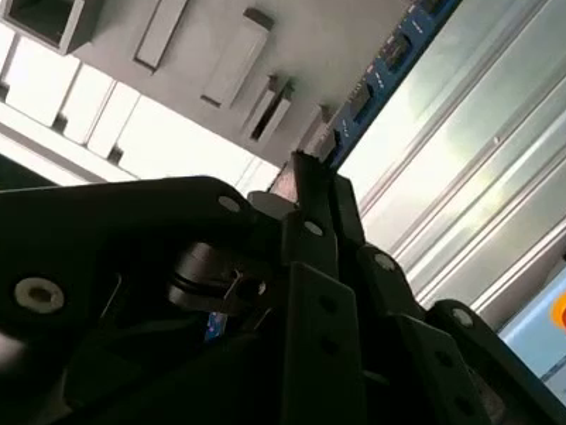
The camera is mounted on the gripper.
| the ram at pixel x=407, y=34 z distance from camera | 0.17 m |
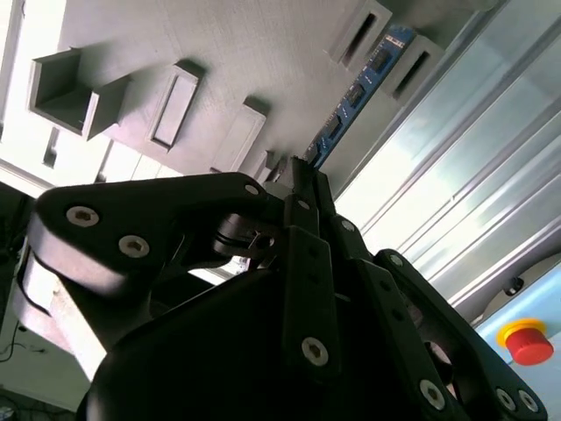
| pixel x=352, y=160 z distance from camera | 0.25 m |
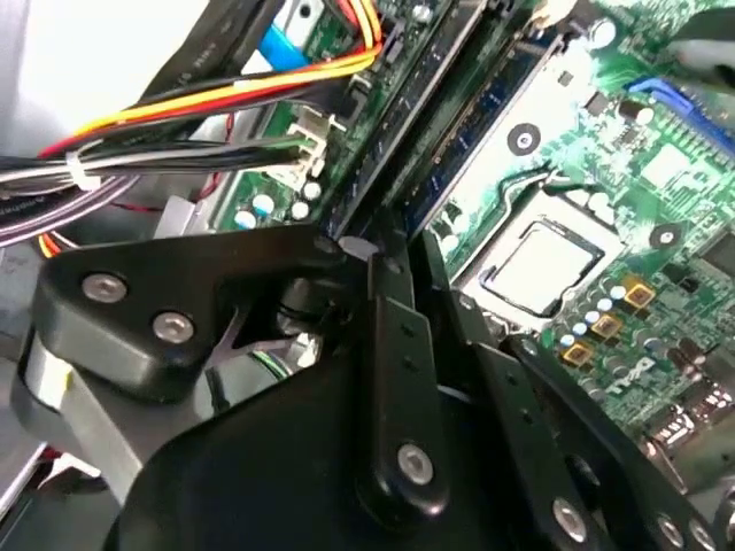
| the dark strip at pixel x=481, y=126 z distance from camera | 0.14 m |
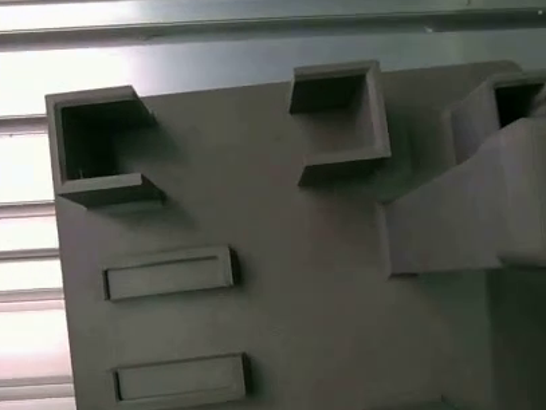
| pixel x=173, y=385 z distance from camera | 0.22 m |
